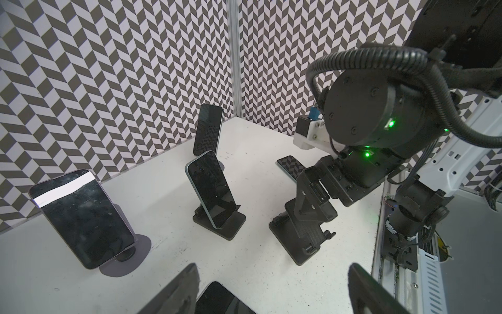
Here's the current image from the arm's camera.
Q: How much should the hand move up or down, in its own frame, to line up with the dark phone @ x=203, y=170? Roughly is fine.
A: Down 7 cm
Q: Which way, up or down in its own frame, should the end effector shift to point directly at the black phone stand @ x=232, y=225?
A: Down
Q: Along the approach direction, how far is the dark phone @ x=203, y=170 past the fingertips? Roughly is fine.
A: 25 cm
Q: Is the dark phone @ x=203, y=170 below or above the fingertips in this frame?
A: Above
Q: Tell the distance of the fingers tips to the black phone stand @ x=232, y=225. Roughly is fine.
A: 34 cm
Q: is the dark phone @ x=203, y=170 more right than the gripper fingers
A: No
